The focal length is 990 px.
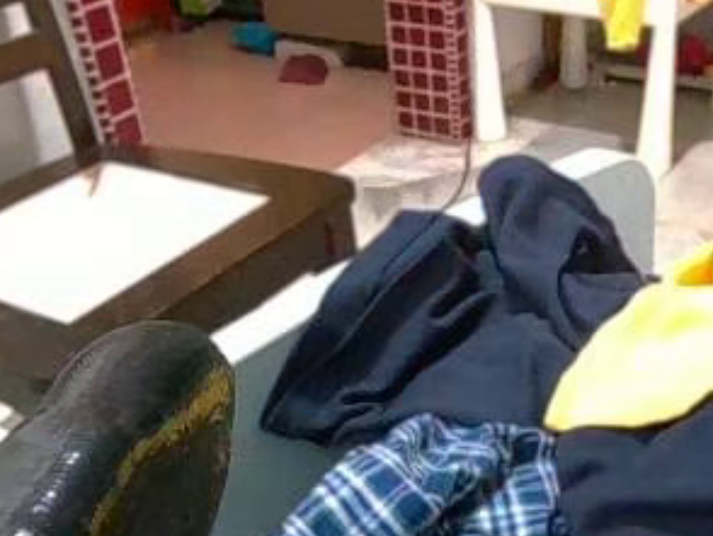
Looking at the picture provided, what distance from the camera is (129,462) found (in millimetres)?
74

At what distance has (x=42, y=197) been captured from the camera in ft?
3.902

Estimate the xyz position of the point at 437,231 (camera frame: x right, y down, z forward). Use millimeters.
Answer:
(42, -18, 501)

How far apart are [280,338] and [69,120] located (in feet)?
3.009

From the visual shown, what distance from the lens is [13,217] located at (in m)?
1.151

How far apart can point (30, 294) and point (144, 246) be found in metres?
0.120

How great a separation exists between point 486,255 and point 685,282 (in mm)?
119

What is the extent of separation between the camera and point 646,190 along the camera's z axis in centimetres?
61.8

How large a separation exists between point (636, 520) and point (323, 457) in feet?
0.684

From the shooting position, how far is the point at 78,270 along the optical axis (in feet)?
3.363

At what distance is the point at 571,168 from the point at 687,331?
23.5 centimetres

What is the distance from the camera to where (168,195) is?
1.149 m

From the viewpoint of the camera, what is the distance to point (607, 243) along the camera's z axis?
1.845 feet

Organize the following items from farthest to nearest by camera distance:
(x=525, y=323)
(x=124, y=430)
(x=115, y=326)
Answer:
(x=115, y=326) > (x=525, y=323) > (x=124, y=430)

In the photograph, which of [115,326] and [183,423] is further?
[115,326]

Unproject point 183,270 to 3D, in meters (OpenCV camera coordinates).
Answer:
(-0.165, 0.005, 0.993)

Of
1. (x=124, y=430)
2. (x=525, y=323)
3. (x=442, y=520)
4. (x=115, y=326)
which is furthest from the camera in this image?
(x=115, y=326)

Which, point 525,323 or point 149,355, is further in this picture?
point 525,323

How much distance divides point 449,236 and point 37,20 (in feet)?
2.975

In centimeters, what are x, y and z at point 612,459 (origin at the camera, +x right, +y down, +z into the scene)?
(8.8, 6.6, 32.8)

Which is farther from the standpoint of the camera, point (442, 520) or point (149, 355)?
point (442, 520)

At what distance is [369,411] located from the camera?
454 millimetres

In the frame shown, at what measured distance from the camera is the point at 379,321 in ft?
1.574
